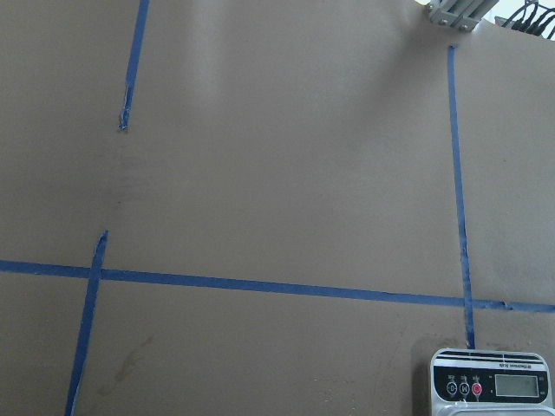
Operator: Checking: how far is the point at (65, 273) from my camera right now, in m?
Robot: Around 0.370m
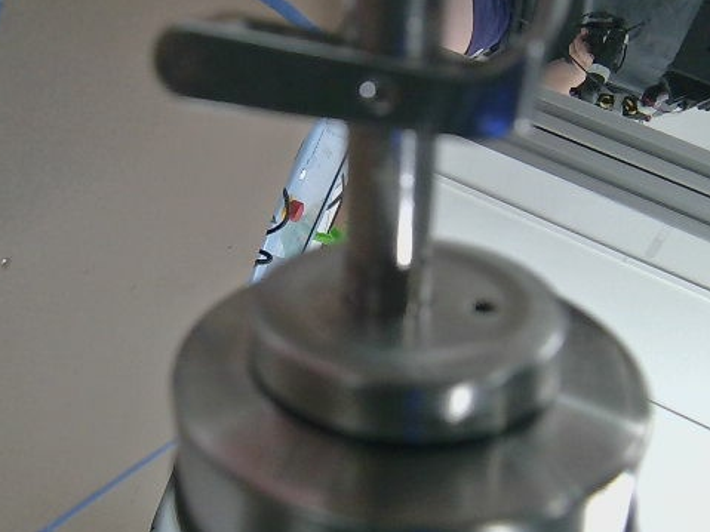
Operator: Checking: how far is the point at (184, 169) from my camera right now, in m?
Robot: Around 0.436m
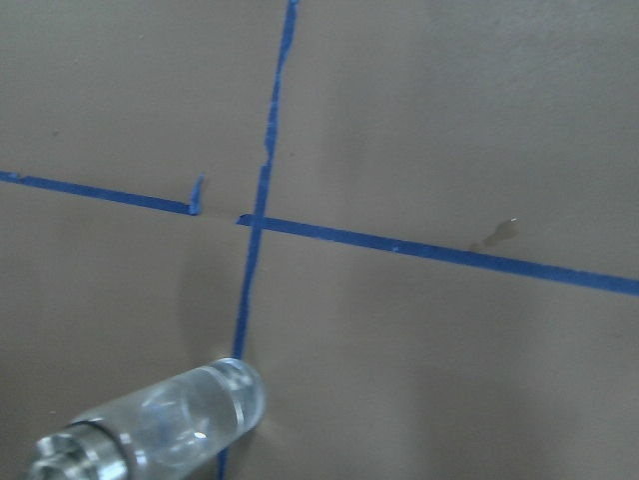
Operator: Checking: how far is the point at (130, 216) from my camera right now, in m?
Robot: Around 0.415m
